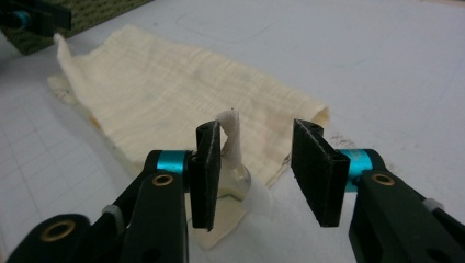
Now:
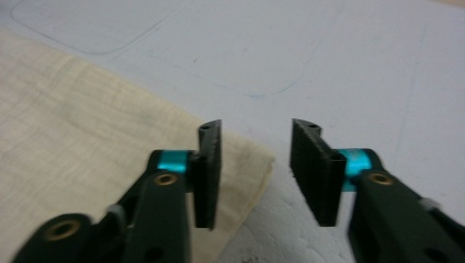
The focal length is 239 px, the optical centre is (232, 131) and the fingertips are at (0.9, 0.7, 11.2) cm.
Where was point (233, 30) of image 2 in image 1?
[321, 29]
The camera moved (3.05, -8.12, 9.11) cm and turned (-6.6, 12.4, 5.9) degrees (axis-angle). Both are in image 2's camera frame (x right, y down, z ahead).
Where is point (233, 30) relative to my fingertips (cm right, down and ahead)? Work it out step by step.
Same point in image 1: (321, 29)
Lens distortion: small
Without the rotation = (321, 29) rotated by (6.6, -12.4, -5.9) degrees = (257, -5)
Disparity in y = -5 − 30 = -35 px
Pixels from centre = -5 − 131 = -136 px
Depth = (focal length × move down − pixels from centre × move ahead) ÷ disparity = (239 × (-8.12) − (-136) × 9.11) ÷ (-35) = (-1940.68 − (-1238.96)) ÷ (-35) = -701.72 ÷ (-35) = 20.0 cm
Right of the camera = (x − centre x) × depth ÷ focal length = (233 − 232) × 20.0 ÷ 239 = 0.1 cm
Down from the camera = (y − centre y) × depth ÷ focal length = (30 − 131) × 20.0 ÷ 239 = -8.5 cm
From the fingertips = (right, down, depth) − fingertips = (0.1, -8.5, 20.0) − (0.9, 0.7, 11.2) = (-0.8, -9.2, 8.8) cm
Between the fingers? no
